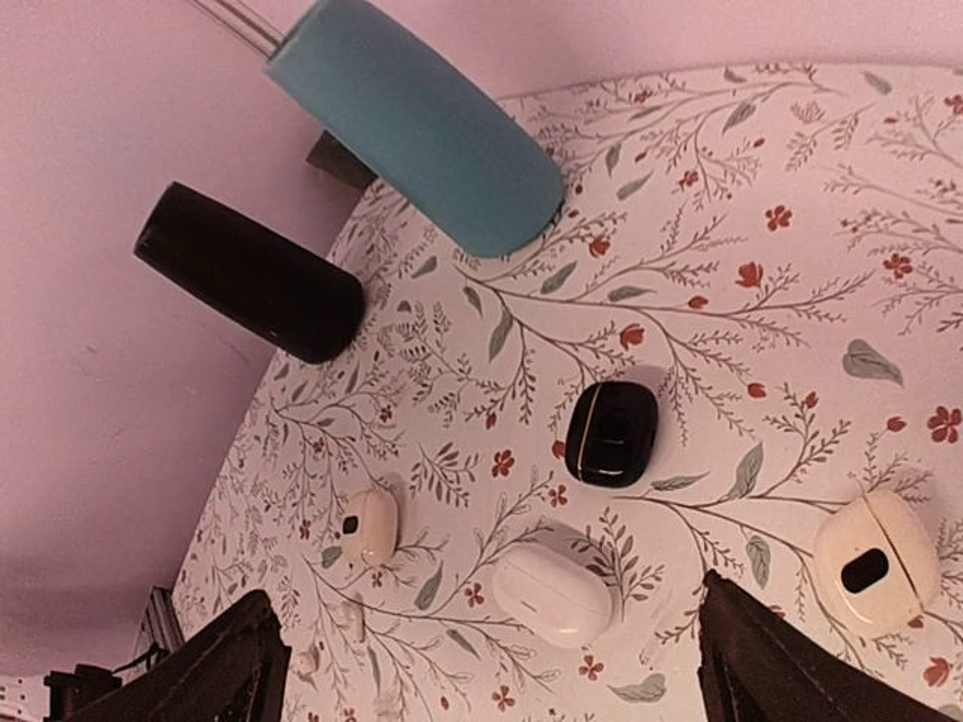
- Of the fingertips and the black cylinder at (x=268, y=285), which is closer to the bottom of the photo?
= the fingertips
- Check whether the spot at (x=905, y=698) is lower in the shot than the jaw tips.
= yes
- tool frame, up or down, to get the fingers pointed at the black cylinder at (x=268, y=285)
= down
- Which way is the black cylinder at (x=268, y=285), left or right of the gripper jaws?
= left
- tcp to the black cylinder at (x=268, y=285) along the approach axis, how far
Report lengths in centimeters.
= 34.0
